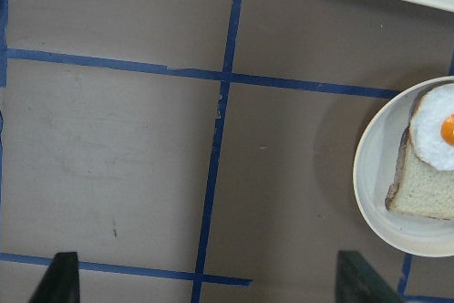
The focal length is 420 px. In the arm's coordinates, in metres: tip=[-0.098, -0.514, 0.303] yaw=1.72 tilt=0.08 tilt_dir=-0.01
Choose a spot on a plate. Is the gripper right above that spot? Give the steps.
Plate: at (422, 236)
Going straight down, the gripper lands at: (185, 112)
Error right in the picture ≈ 0.267 m
Error up in the picture ≈ -0.142 m
Picture right, in the arm's axes = (cos(yaw), sin(yaw)) = (cos(1.72), sin(1.72)) = (-0.149, 0.989)
Picture up, in the arm's axes = (-sin(yaw), cos(yaw)) = (-0.989, -0.149)
Move = error right * picture right + error up * picture up = 0.267 * (-0.149, 0.989) + (-0.142) * (-0.989, -0.149) = (0.101, 0.285) m
New position = tip + move = (-0.098, -0.514) + (0.101, 0.285) = (0.003, -0.229) m
Distance to move = sqrt(0.101^2 + 0.285^2) = 0.302 m
Lined up (within 0.02 m)? 0.302 >= 0.02, so no
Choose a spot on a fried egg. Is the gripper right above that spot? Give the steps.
Fried egg: at (435, 122)
Going straight down, the gripper lands at: (185, 112)
Error right in the picture ≈ 0.256 m
Error up in the picture ≈ -0.006 m
Picture right, in the arm's axes = (cos(yaw), sin(yaw)) = (cos(1.72), sin(1.72)) = (-0.149, 0.989)
Picture up, in the arm's axes = (-sin(yaw), cos(yaw)) = (-0.989, -0.149)
Move = error right * picture right + error up * picture up = 0.256 * (-0.149, 0.989) + (-0.006) * (-0.989, -0.149) = (-0.032, 0.254) m
New position = tip + move = (-0.098, -0.514) + (-0.032, 0.254) = (-0.130, -0.260) m
Distance to move = sqrt((-0.032)^2 + 0.254^2) = 0.256 m
Lined up (within 0.02 m)? 0.256 >= 0.02, so no
